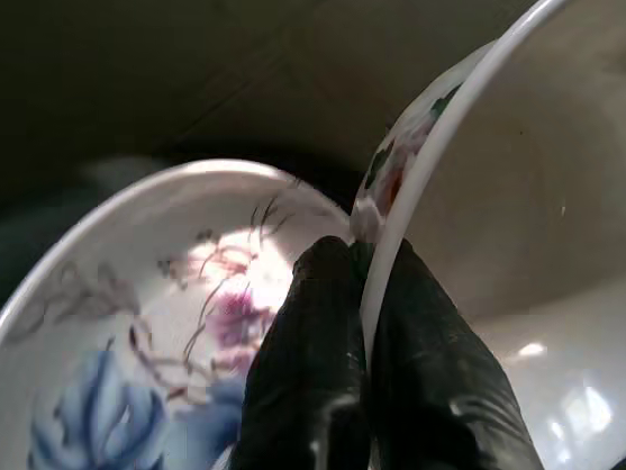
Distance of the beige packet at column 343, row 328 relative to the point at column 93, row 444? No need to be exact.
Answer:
not in frame
depth of the white bowl at column 538, row 249
No need to be exact.
Answer:
approximately 14 cm
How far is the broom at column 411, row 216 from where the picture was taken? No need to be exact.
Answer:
not in view
Range to the point at column 168, row 452? No need to be exact.
Answer:
approximately 15 cm
